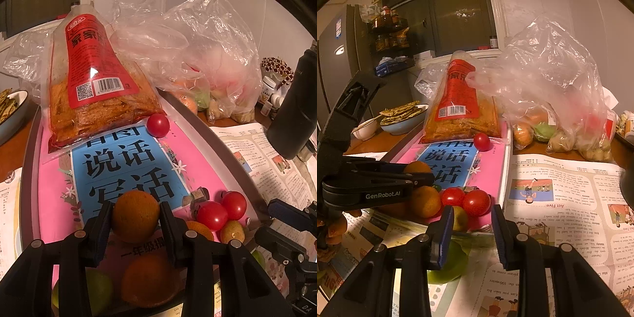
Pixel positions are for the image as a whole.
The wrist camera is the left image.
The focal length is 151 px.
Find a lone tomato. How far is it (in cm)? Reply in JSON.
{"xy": [158, 125], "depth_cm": 18.9}
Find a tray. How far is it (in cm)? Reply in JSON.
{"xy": [27, 170], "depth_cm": 13.6}
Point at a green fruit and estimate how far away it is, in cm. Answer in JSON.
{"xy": [99, 290], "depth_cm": 6.9}
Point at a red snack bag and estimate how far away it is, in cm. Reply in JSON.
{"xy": [96, 80], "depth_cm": 16.1}
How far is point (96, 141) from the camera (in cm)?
19.9
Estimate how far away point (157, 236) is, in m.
0.126
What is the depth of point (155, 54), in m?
0.170
